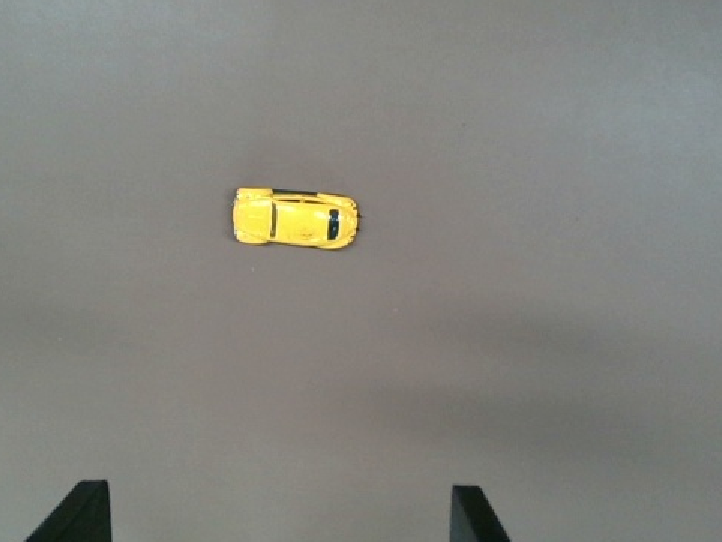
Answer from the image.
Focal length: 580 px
nearer item, the point at (568, 517) vs the point at (213, 80): The point at (213, 80).
the point at (255, 377) observed depth: 538 mm.
depth to the point at (701, 353): 545 mm.
